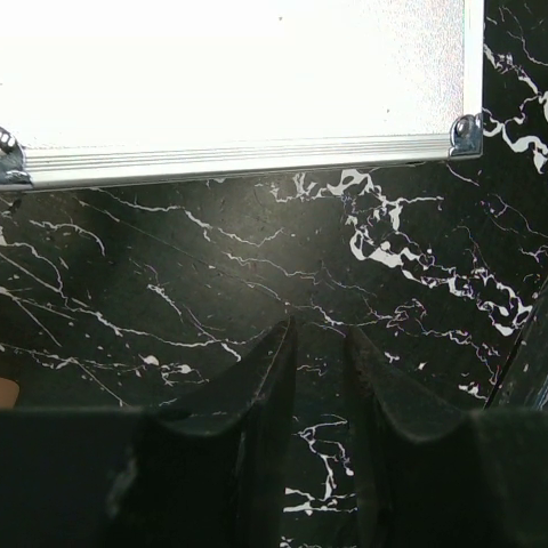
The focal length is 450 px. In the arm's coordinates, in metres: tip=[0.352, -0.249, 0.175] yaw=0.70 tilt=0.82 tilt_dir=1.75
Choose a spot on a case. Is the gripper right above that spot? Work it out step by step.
Case: pixel (118, 91)
Where the gripper would land: (207, 266)
Error right in the picture ≈ -0.056 m
Error up in the picture ≈ 0.070 m
Picture right, in the arm's axes = (cos(yaw), sin(yaw)) = (cos(0.70), sin(0.70)) = (0.765, 0.644)
Picture up, in the arm's axes = (-sin(yaw), cos(yaw)) = (-0.644, 0.765)
Move = error right × picture right + error up × picture up = -0.056 × (0.765, 0.644) + 0.070 × (-0.644, 0.765) = (-0.088, 0.017) m
Goal = tip + move = (0.352, -0.249) + (-0.088, 0.017) = (0.264, -0.232) m
Distance to move = √((-0.088)² + 0.017²) = 0.090 m
Lined up (within 0.02 m)? 0.090 ≥ 0.02, so no
